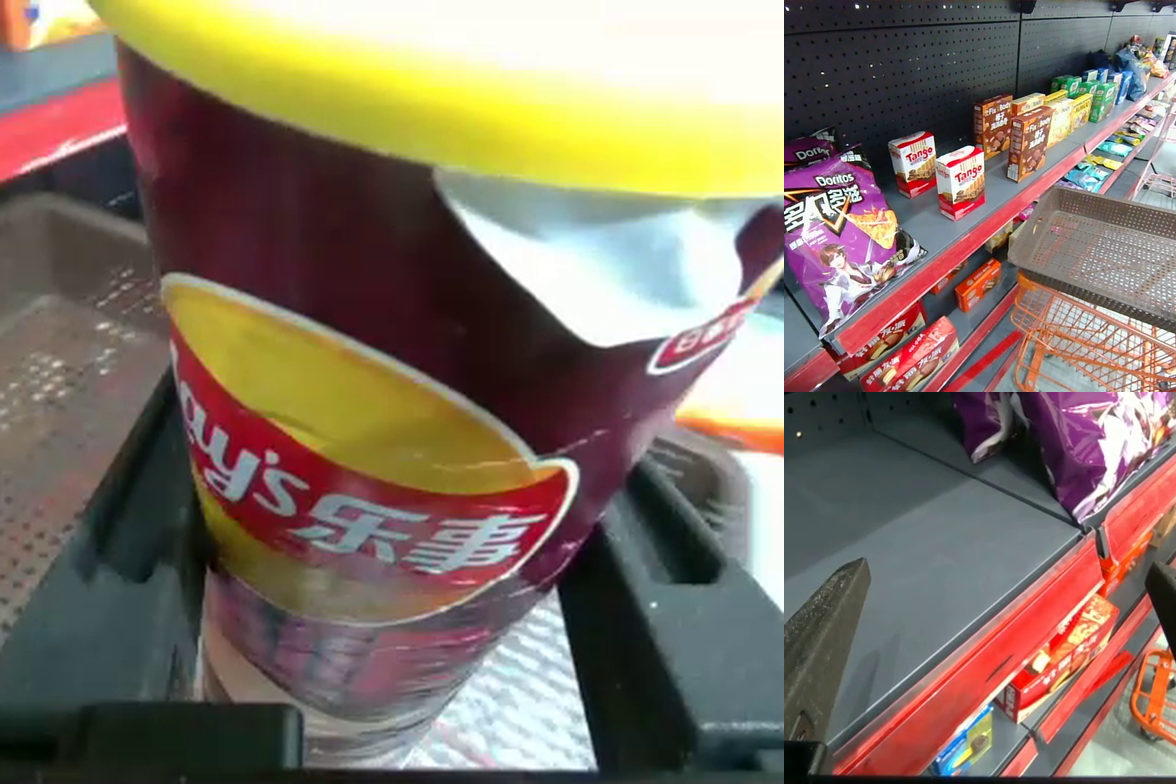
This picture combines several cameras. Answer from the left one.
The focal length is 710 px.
The z-distance from the camera to the surface at (129, 406) is 19.6 inches.
The z-distance from the camera to the surface at (8, 449) is 17.8 inches.
As far as I can tell, the surface at (27, 402) is 18.9 inches from the camera.
Measured from the camera, the surface at (5, 442) is 17.9 inches away.
The actual distance between the surface at (5, 442) and the surface at (129, 406) is close to 3.4 inches.
